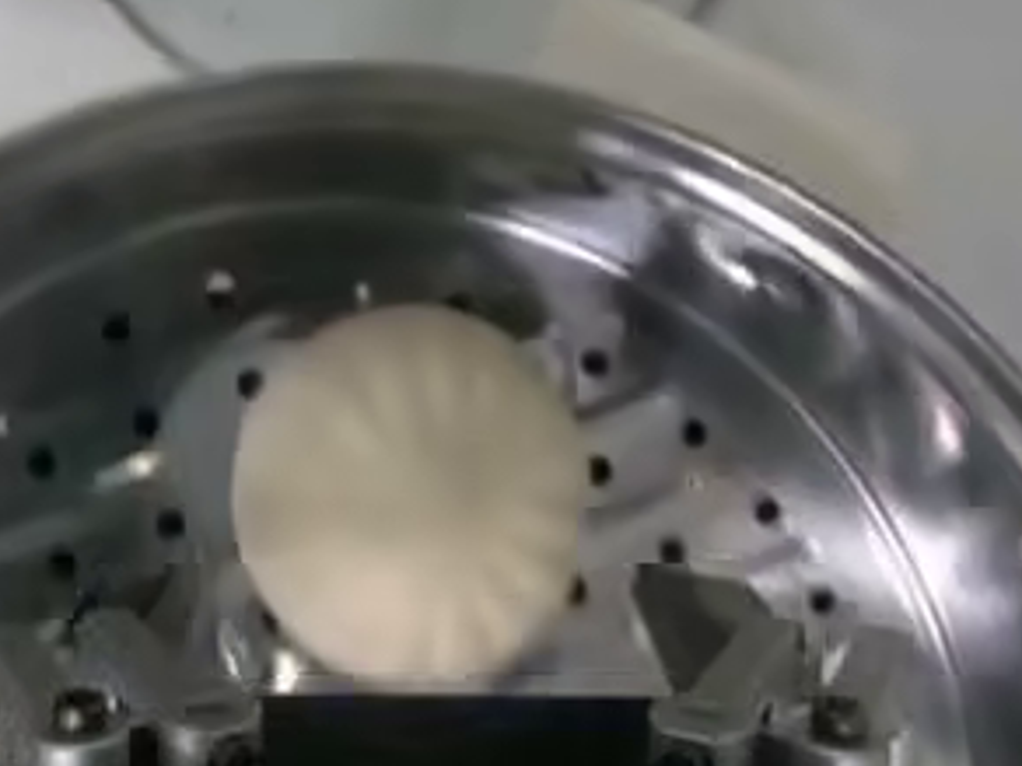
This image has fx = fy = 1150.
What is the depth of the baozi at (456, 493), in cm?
22.7
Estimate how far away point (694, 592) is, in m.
0.198
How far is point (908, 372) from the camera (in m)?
0.210
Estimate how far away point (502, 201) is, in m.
0.236
